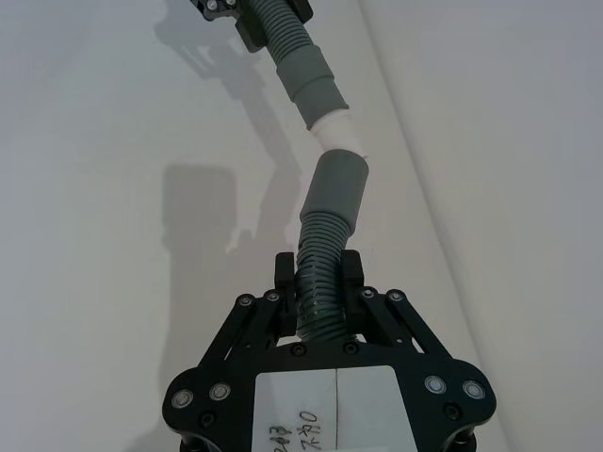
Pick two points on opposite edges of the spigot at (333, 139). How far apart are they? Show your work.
True size ~ 1.8 cm
Endpoints: (321, 144), (355, 131)
Apparent size = sqrt((355 - 321)**2 + (144 - 131)**2) = 36 px
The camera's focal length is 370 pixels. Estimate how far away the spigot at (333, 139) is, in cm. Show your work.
Depth = focal length * true size / apparent size = 370 * 1.8 / 36 = 18.5 cm
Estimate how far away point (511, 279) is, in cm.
37.9
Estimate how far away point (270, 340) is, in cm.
14.0
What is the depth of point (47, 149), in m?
0.21
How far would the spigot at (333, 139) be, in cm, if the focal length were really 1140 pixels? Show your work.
Depth = focal length * true size / apparent size = 1140 * 1.8 / 36 = 57.0 cm
